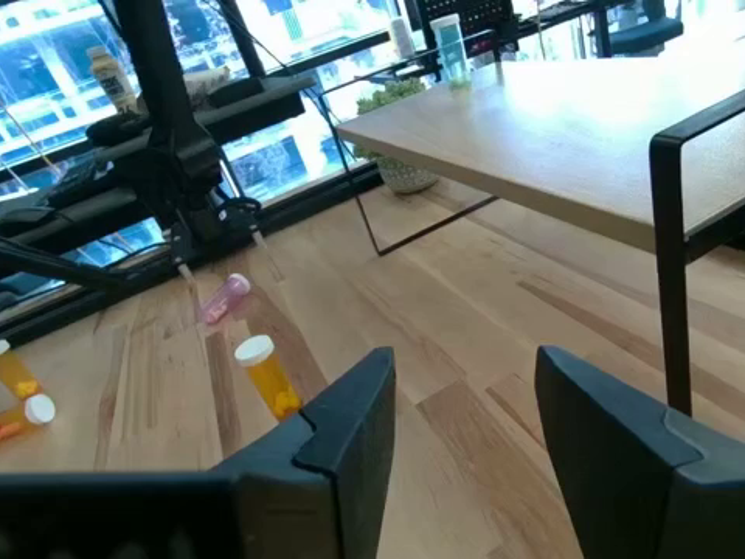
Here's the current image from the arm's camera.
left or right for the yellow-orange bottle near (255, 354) left
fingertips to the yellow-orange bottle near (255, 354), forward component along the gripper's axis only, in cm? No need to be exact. 21 centimeters
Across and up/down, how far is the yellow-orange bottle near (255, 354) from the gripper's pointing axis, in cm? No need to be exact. left 13 centimeters, down 11 centimeters
